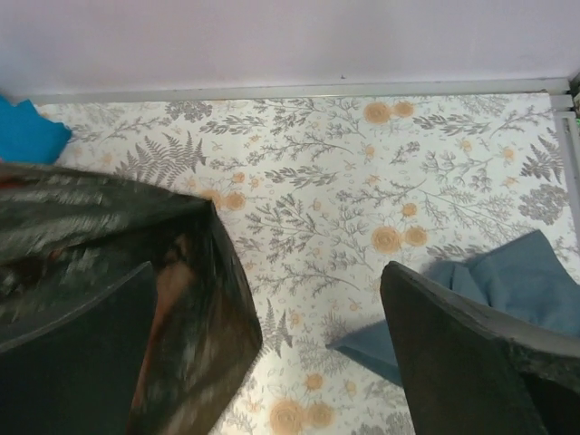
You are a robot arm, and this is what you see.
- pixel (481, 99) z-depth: 23.8 inches
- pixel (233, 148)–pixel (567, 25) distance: 18.8 inches
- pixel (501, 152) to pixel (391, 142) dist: 6.0 inches
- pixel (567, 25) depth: 20.6 inches
